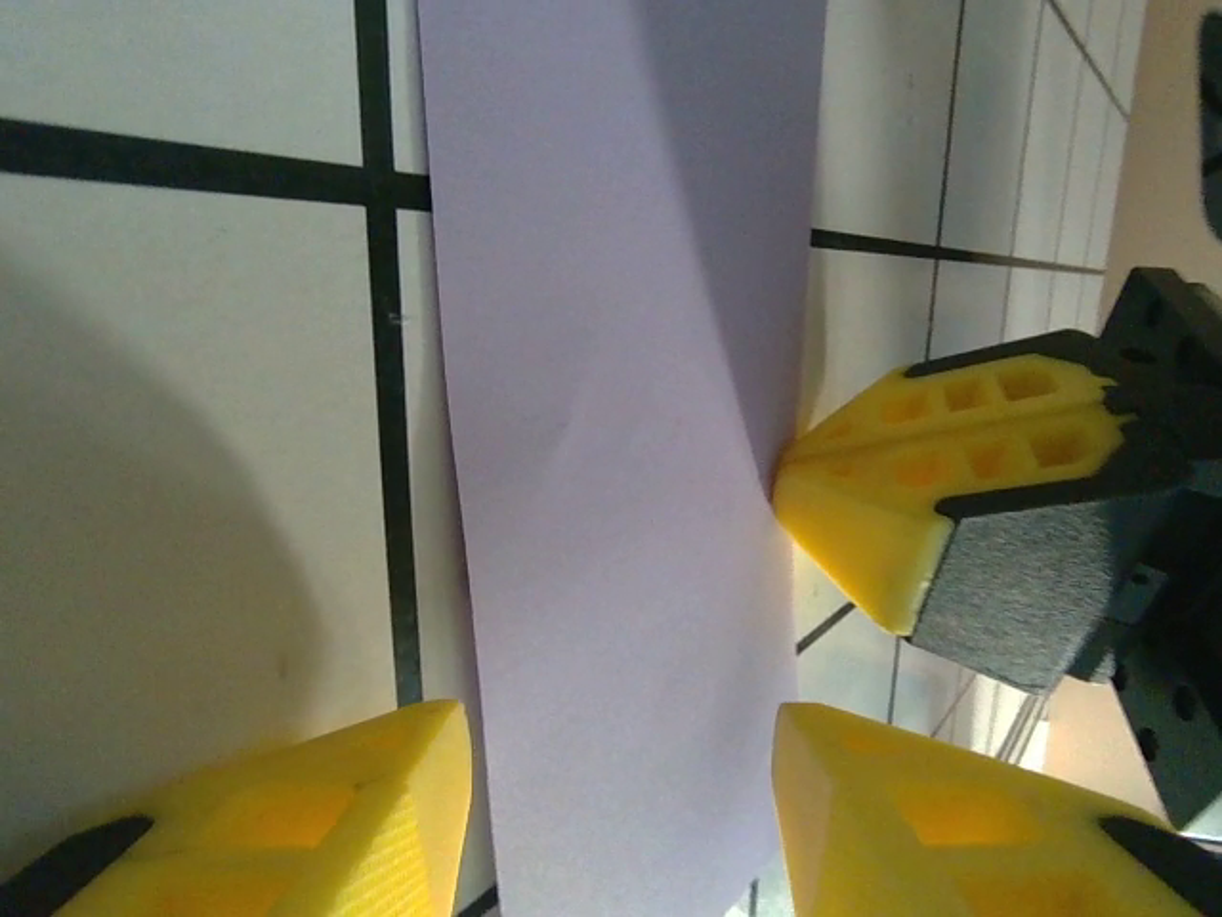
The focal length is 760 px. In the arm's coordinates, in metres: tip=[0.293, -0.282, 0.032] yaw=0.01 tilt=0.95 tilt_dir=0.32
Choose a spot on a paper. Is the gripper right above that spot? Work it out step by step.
Paper: pixel (621, 148)
Going straight down, the gripper lands at: (491, 683)
Gap right in the picture ≈ 0.028 m
Gap up in the picture ≈ 0.075 m
Picture right, in the arm's axes = (cos(yaw), sin(yaw)) = (cos(0.01), sin(0.01)) = (1.000, 0.010)
Picture up, in the arm's axes = (-sin(yaw), cos(yaw)) = (-0.010, 1.000)
Move = gap right * picture right + gap up * picture up = 0.028 * (1.000, 0.010) + 0.075 * (-0.010, 1.000) = (0.027, 0.075) m
Goal = tip + move = (0.293, -0.282) + (0.027, 0.075) = (0.320, -0.207) m
Distance to move = sqrt(0.027^2 + 0.075^2) = 0.080 m
Lined up (within 0.02 m)? 0.080 >= 0.02, so no
